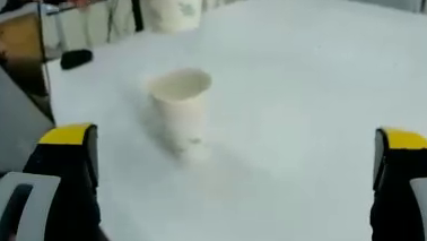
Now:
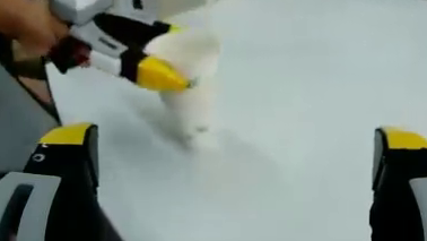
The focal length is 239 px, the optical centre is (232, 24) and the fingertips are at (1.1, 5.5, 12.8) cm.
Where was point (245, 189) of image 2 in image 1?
[237, 199]
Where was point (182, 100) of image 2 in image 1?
[175, 112]
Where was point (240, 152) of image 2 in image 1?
[235, 161]
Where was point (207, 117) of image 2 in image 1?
[201, 129]
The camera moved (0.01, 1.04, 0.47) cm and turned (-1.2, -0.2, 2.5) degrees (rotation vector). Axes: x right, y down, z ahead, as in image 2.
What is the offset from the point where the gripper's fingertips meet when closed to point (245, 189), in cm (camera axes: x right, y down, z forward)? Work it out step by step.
Match in image 1: (237, 199)
Lens distortion: too large to triangulate
Depth by eye ≈ 20.9 cm
Right of the camera ≈ 1.4 cm
Down from the camera ≈ 17.4 cm
Offset = (right, down, depth) − fingertips = (1.4, 17.4, 20.9) − (1.1, 5.5, 12.8) = (0.3, 11.9, 8.1) cm
Would the fingertips close on that exact spot? no
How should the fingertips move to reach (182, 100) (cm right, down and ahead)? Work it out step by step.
Match in image 1: (175, 112)
Lens distortion: small
With the camera's turn undone = (175, 112) rotated by (1.2, 0.2, -2.5) degrees = (180, 109)
Parallax in y = 109 − 100 = 9 px, too small to triangulate
Depth by eye ≈ 23.4 cm
Right of the camera ≈ -5.2 cm
Down from the camera ≈ 7.8 cm
Offset = (right, down, depth) − fingertips = (-5.2, 7.8, 23.4) − (1.1, 5.5, 12.8) = (-6.3, 2.3, 10.6) cm
Would the fingertips close on that exact spot? no
